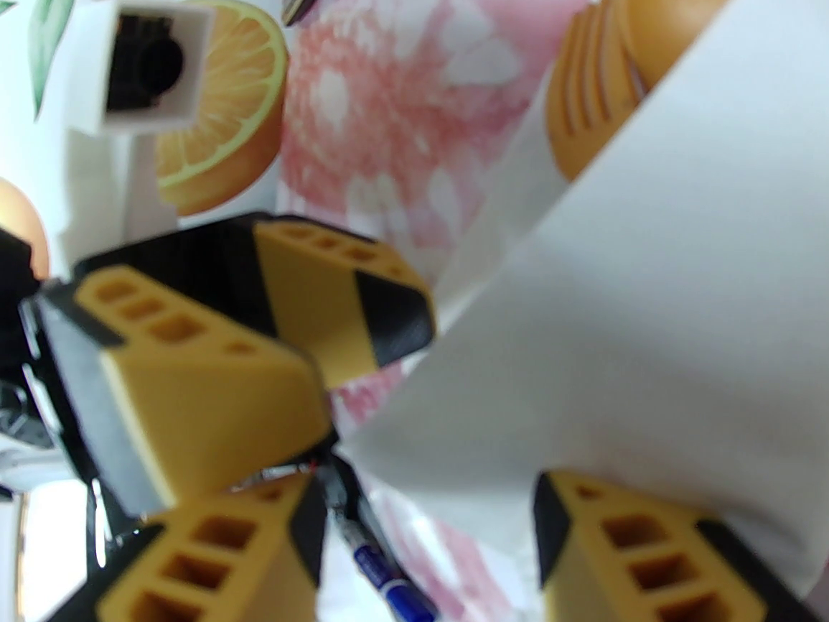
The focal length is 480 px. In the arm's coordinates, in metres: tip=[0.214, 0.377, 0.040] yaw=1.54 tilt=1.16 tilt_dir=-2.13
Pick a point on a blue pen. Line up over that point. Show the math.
Blue pen: pixel (391, 574)
Where the gripper would land: (583, 459)
Gap right in the image ≈ -0.130 m
Gap up in the image ≈ -0.123 m
Image right, in the arm's axes = (cos(yaw), sin(yaw)) = (cos(1.54), sin(1.54)) = (0.031, 1.000)
Image up, in the arm's axes = (-sin(yaw), cos(yaw)) = (-1.000, 0.031)
Move = gap right * image right + gap up * image up = -0.130 * (0.031, 1.000) + (-0.123) * (-1.000, 0.031) = (0.119, -0.134) m
Goal = tip + move = (0.214, 0.377) + (0.119, -0.134) = (0.333, 0.243) m
Length of the move = sqrt(0.119^2 + (-0.134)^2) = 0.179 m
Lined up already (within 0.02 m)? 0.179 >= 0.02, so no
